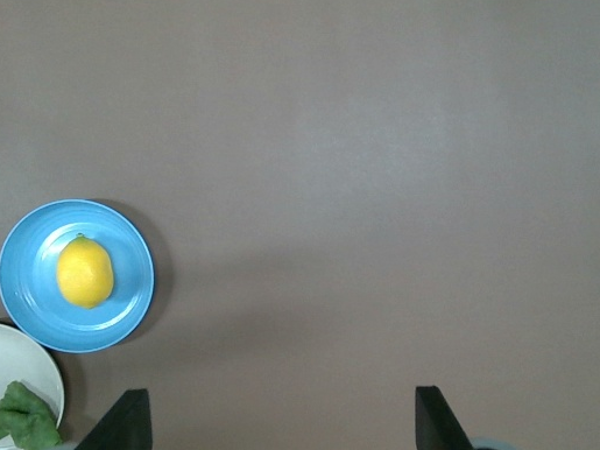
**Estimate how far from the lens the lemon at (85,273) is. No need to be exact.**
54 cm

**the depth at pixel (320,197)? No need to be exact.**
59 cm

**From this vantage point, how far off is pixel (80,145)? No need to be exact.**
59 cm

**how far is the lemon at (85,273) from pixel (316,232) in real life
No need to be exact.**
29 cm

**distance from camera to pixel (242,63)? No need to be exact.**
59 cm

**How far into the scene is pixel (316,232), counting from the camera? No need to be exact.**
60 cm

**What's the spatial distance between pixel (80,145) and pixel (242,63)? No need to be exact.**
24 cm

